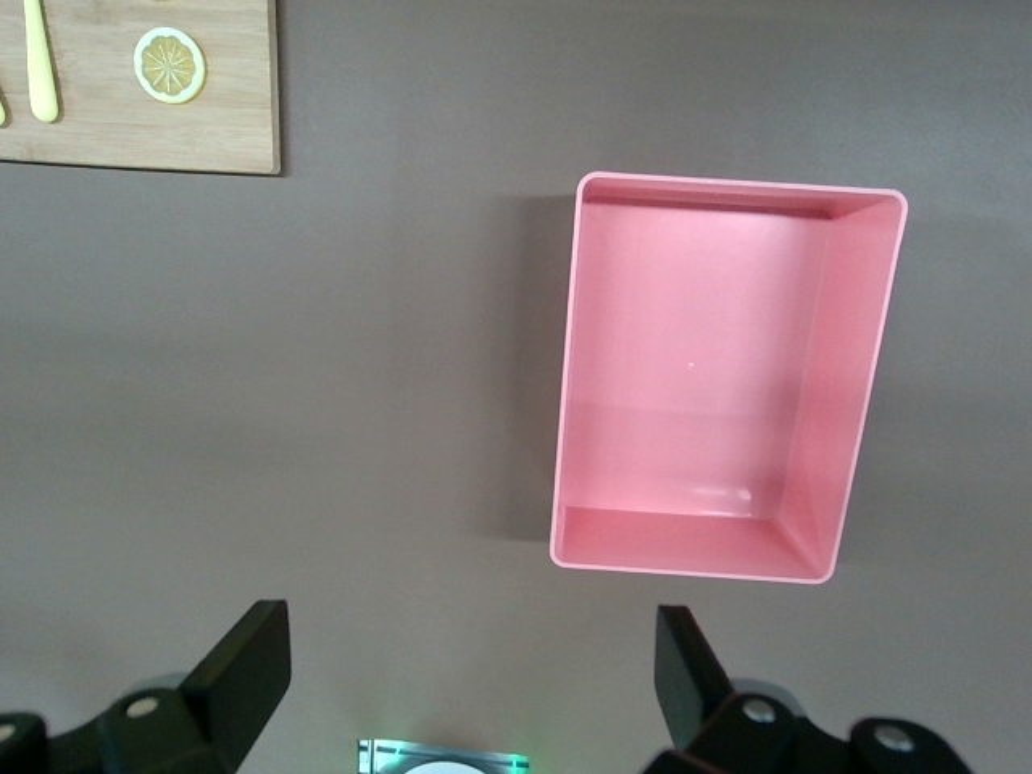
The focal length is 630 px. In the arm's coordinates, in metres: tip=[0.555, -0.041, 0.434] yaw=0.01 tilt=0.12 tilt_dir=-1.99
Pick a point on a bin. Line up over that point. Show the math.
Bin: pixel (695, 540)
Where the gripper would land: (526, 349)
Gap right in the picture ~ 0.155 m
Gap up in the picture ~ -0.170 m
Picture right, in the arm's axes = (cos(yaw), sin(yaw)) = (cos(0.01), sin(0.01)) = (1.000, 0.010)
Picture up, in the arm's axes = (-sin(yaw), cos(yaw)) = (-0.010, 1.000)
Move = gap right * picture right + gap up * picture up = 0.155 * (1.000, 0.010) + (-0.170) * (-0.010, 1.000) = (0.157, -0.168) m
Goal = tip + move = (0.555, -0.041) + (0.157, -0.168) = (0.712, -0.209) m
Distance to move = sqrt(0.157**2 + (-0.168)**2) = 0.230 m
Lined up to begin with (within 0.02 m)? 0.230 >= 0.02, so no
